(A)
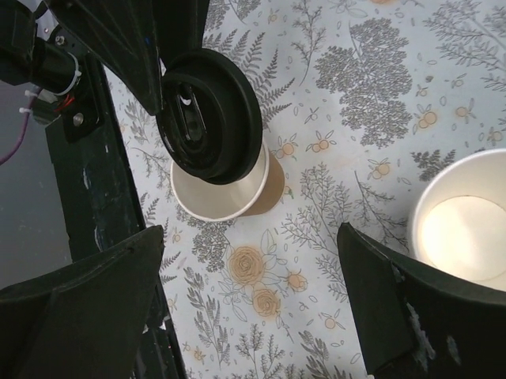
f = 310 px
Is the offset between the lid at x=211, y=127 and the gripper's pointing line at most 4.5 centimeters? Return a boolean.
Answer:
true
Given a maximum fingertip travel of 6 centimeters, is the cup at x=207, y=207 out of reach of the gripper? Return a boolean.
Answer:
true
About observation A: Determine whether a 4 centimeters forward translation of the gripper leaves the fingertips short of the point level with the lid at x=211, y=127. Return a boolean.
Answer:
true
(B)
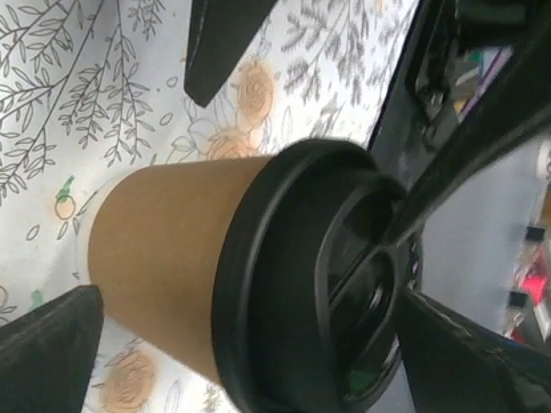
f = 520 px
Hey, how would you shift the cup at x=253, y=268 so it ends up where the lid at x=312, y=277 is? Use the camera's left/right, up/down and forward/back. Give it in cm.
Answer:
right by 1.4 centimeters / down by 0.2 centimeters / back by 0.4 centimeters
